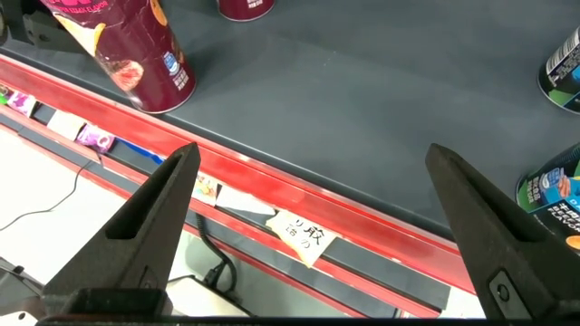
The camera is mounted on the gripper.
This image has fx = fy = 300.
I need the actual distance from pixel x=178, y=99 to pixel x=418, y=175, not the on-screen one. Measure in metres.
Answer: 0.213 metres
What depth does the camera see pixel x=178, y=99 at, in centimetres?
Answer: 26.8 centimetres
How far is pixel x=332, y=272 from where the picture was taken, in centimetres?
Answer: 61.7 centimetres
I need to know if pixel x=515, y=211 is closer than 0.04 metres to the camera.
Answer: no
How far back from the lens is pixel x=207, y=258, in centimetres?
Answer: 107.4 centimetres
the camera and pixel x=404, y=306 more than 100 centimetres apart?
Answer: no
